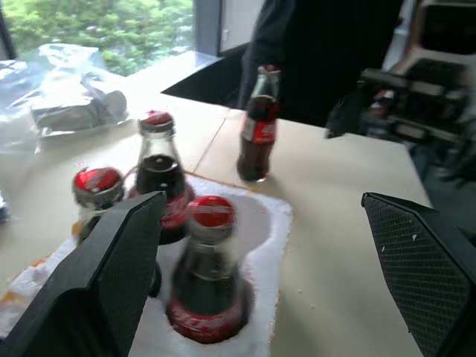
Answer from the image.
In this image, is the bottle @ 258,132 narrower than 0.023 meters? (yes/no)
No.

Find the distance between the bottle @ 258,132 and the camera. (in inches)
16.6 inches.

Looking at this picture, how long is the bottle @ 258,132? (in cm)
17.2 centimeters.

